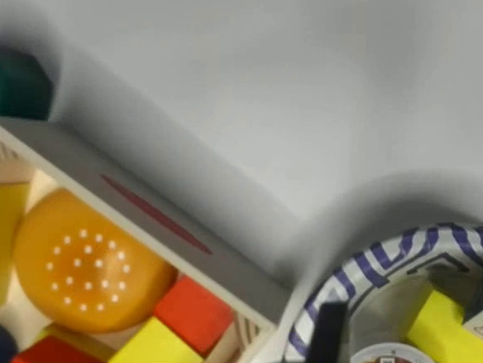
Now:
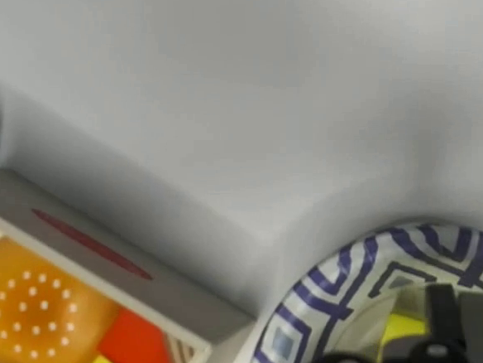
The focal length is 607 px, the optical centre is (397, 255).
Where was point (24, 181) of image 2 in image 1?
[84, 140]
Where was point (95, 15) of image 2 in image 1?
out of view
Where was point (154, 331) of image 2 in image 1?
[211, 301]
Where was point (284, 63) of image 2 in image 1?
[344, 58]
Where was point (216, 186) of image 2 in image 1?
[265, 166]
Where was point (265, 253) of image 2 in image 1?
[304, 233]
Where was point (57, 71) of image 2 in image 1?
[119, 33]
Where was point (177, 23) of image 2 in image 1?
[244, 3]
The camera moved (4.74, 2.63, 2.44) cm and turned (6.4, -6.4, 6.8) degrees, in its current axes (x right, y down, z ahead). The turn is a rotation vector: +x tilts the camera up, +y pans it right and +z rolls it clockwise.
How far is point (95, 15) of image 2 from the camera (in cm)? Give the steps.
Same point in image 1: out of view, so can't triangulate
Depth ≈ 26.3 cm
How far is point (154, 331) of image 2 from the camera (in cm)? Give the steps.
Same point in image 1: (211, 301)
Lens distortion: small
Without the rotation = (211, 301) rotated by (-6.4, 6.4, -6.8) degrees = (291, 385)
Parallax in x = 291 - 154 = 137 px
Pixels from centre = 291 - 397 = -106 px
Depth = (focal length * move right - pixels from centre * move ahead) / parallax = (607 * 4.74 - (-106) * 2.44) / 137 = (2877.18 - (-258.64)) / 137 = 3135.82 / 137 = 22.9 cm
